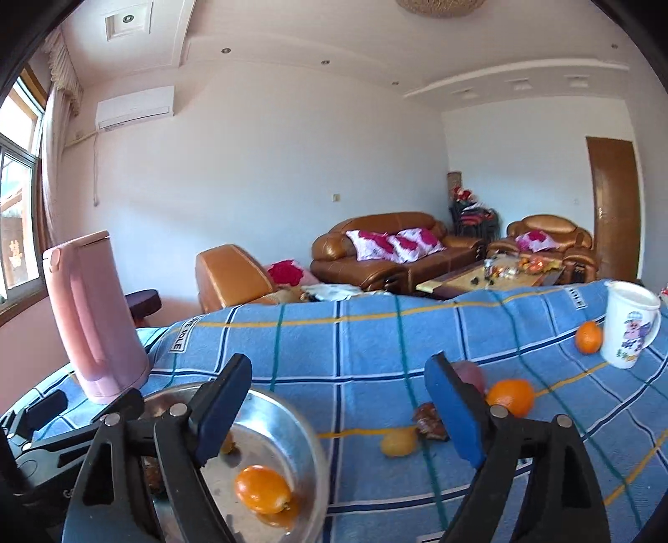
Prompt: Next, the distance between point (520, 342) and point (309, 306). (Unit: centimetres)
Response: About 29.5 centimetres

Prompt: Which is closer to the camera if you compare point (231, 290) and point (309, 306)?
Response: Point (309, 306)

Prompt: Give me the range from the camera to point (521, 208). (Unit: centimetres)
Response: About 310.4 centimetres

Prompt: From this vantage point, how far off is point (376, 229) in centimetres?
Response: About 281.6 centimetres

Prompt: How far away from the viewer does point (520, 342) sit in centimetres?
Response: About 26.9 centimetres

Prompt: Which is closest to the camera between point (227, 213) and point (512, 337)?
Response: Point (512, 337)

